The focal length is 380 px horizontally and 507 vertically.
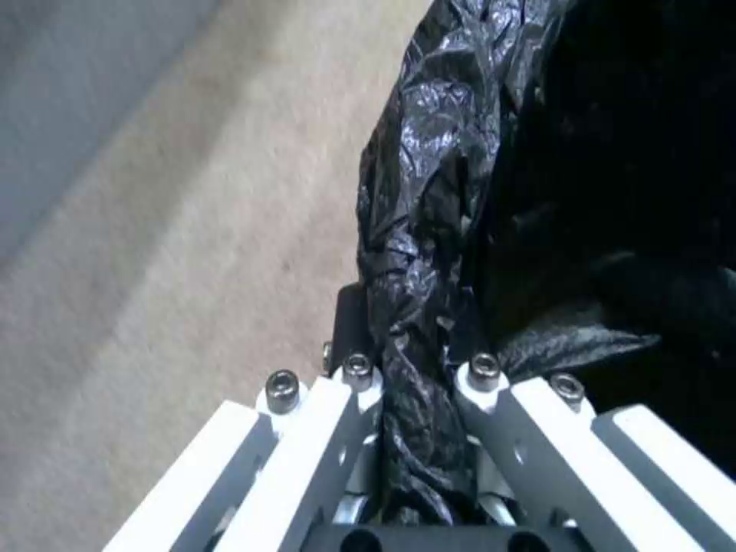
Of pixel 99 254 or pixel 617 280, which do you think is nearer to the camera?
pixel 617 280

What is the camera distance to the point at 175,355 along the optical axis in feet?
1.15

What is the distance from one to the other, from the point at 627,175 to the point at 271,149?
1.161ft

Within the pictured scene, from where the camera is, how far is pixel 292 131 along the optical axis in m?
0.44

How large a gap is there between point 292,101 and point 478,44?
0.38 metres

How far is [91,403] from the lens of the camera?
32.9 cm

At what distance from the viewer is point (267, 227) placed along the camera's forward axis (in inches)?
15.74

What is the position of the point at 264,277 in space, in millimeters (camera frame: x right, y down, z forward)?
(-108, -2, 382)

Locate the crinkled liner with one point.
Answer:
(414, 254)

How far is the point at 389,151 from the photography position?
11.7 centimetres

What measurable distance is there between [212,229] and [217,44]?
0.15 metres

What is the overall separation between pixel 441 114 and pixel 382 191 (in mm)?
25

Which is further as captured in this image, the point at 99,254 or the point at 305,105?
the point at 305,105

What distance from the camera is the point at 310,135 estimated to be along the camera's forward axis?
44.4 centimetres

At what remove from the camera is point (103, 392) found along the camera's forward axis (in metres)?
0.33

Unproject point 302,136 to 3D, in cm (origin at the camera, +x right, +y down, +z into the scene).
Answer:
(-8.0, -12.7, 44.2)

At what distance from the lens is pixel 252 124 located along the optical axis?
0.43 meters
